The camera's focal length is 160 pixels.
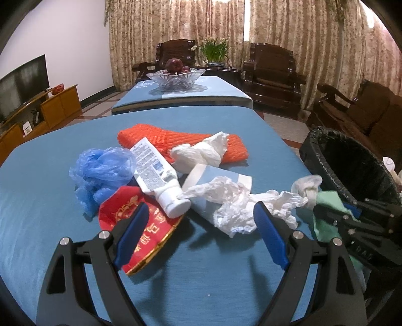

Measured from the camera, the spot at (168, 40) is 2.1 m away.
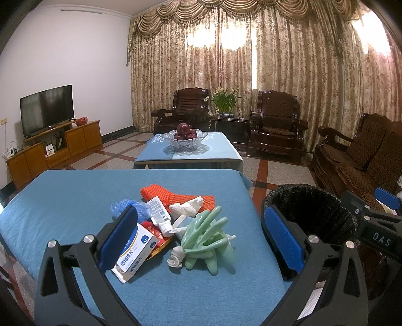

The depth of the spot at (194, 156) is 0.8 m.
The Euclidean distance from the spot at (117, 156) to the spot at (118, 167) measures 0.5 m.
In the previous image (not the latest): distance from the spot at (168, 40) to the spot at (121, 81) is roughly 1.6 m
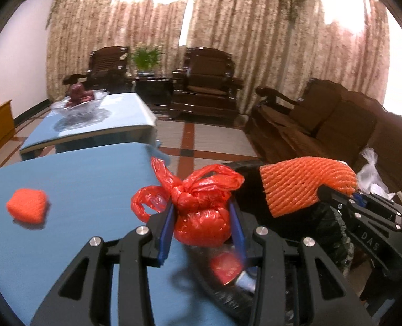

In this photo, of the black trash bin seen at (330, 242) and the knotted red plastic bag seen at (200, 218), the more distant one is the black trash bin.
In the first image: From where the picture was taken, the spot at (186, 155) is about 0.2 m away.
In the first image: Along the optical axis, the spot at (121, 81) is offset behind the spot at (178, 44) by 0.9 m.
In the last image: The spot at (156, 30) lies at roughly 1.8 m from the camera.
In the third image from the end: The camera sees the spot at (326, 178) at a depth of 0.2 m.
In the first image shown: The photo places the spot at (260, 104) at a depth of 1.8 m.
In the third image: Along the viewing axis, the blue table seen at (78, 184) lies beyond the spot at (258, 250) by 0.2 m.
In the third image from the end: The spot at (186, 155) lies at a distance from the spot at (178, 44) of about 2.8 m.
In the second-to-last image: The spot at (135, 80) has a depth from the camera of 3.3 m.
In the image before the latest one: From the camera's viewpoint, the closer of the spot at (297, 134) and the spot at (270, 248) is the spot at (270, 248).
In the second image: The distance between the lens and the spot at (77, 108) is 2.2 m.
